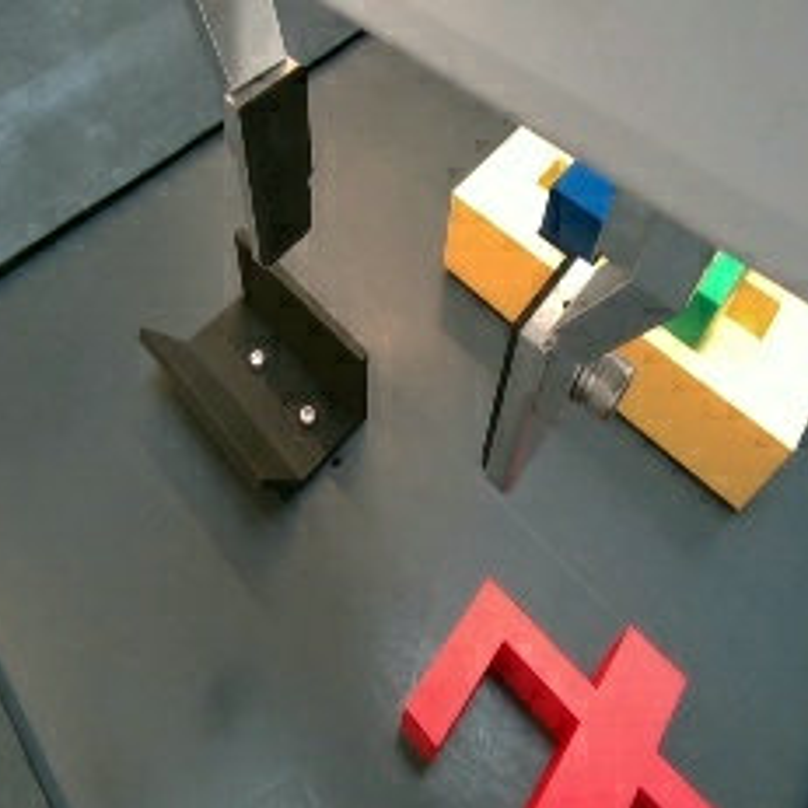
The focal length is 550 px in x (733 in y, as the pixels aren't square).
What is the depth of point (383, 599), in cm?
30.6
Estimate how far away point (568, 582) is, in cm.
31.0
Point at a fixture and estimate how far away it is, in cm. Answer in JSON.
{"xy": [271, 383], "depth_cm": 36.3}
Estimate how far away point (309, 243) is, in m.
0.43
